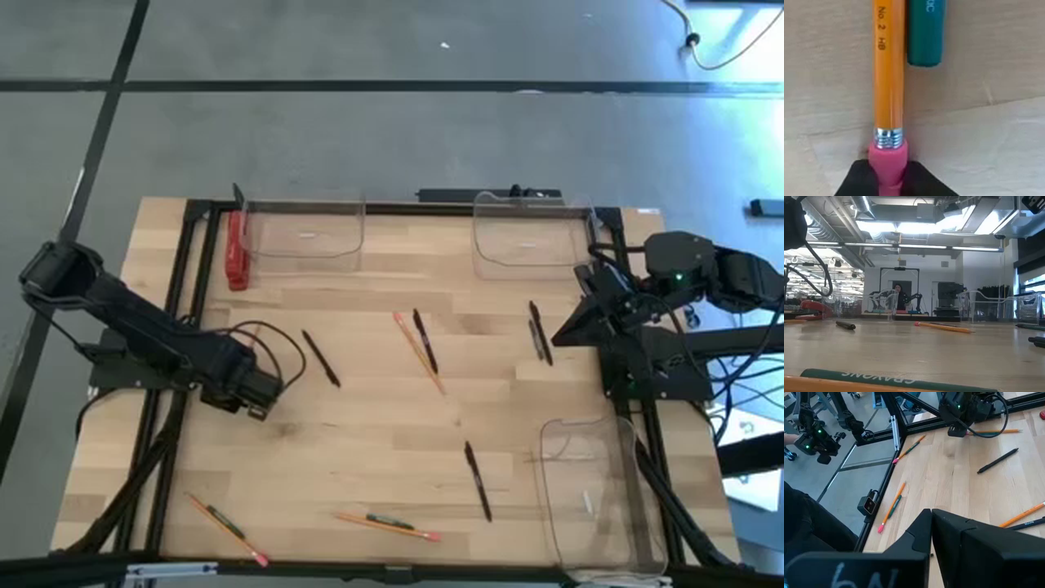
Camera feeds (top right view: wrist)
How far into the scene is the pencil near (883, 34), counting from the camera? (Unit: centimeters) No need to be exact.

It's roughly 9 centimeters from the lens.

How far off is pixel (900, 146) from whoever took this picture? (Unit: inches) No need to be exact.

4 inches.

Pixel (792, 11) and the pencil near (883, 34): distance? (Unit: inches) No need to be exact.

The distance is about 1 inch.

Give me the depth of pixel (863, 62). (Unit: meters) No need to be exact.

Roughly 0.09 meters from the viewpoint.

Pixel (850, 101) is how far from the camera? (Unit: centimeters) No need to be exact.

That's 10 centimeters.

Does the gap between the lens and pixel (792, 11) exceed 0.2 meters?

No

